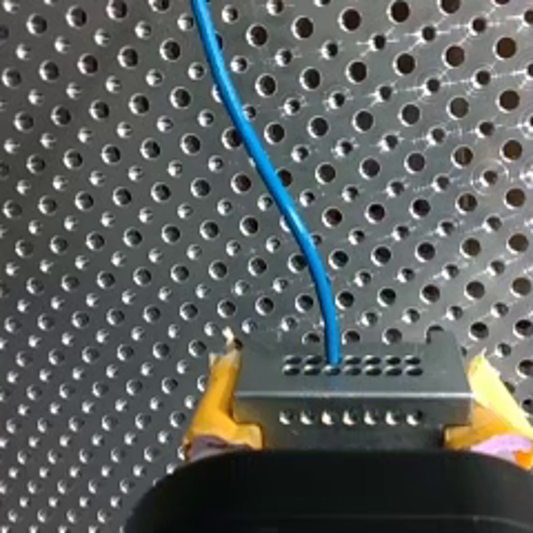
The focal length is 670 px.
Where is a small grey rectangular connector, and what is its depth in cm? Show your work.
Pixel: (374, 403)
Edge pixels: (236, 395), (469, 389)
Size in the image = √((469 − 236)² + (395 − 389)²) = 233 px
True size ≈ 4.3 cm
Depth = focal length × true size ÷ size in the image = 670 × 4.3 ÷ 233 = 12.4 cm
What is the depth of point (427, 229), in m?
0.296
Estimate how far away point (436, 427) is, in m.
0.125
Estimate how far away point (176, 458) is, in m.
0.364
